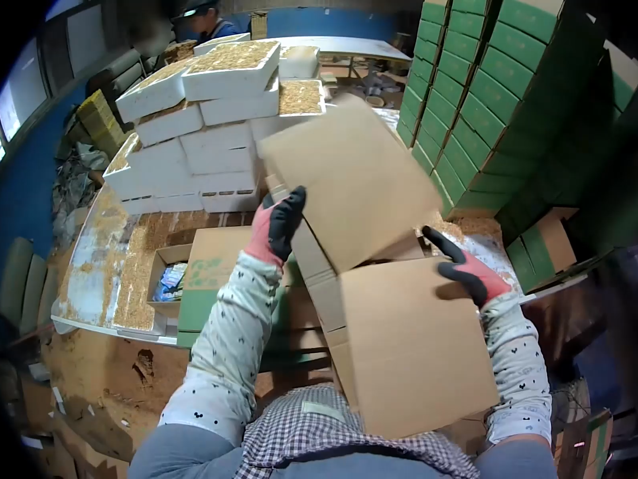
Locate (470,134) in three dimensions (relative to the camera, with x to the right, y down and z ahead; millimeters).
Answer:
(460, -333, 610)

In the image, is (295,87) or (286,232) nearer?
(286,232)

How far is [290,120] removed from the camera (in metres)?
0.538

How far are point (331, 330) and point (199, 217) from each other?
581 millimetres

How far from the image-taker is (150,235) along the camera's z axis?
2.268ft

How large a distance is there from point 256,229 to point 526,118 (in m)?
0.694

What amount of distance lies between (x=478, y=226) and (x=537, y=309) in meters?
1.534

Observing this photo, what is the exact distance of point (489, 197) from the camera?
0.695 m

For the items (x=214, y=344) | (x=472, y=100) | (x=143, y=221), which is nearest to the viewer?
(x=214, y=344)

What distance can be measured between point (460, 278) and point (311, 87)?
0.639 m

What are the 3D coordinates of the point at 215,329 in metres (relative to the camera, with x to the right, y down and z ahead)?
(-0.143, 0.119, 0.296)

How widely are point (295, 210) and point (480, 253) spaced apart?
744mm

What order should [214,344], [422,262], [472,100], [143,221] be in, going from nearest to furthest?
[214,344]
[422,262]
[472,100]
[143,221]

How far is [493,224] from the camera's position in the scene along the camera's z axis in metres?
0.804

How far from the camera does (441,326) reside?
0.277 m

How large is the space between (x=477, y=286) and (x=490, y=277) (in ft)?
0.081

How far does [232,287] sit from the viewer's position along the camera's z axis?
31.4cm

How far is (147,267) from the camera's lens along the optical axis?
610 millimetres

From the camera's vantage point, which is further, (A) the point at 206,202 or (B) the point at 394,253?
(A) the point at 206,202

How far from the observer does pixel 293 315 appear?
0.474 metres

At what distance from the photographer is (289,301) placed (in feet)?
1.616

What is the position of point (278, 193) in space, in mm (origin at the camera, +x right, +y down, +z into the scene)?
(-64, -72, 379)

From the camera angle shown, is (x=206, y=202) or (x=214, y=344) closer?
(x=214, y=344)
